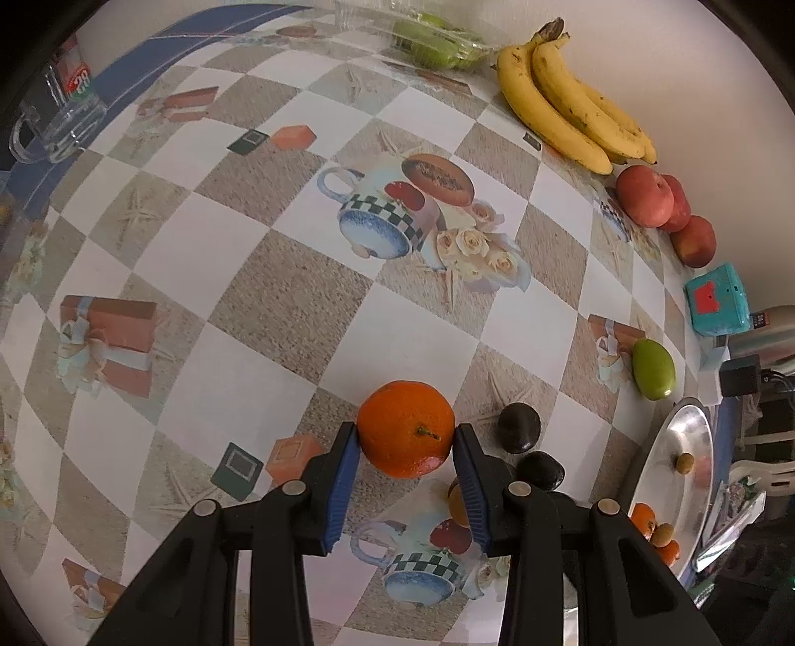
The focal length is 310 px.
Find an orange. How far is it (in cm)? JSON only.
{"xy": [405, 428], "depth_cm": 10.6}
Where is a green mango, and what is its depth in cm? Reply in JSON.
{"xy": [653, 369], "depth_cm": 17.7}
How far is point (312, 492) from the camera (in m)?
0.077
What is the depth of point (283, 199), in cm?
15.0
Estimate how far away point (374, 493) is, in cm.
13.6
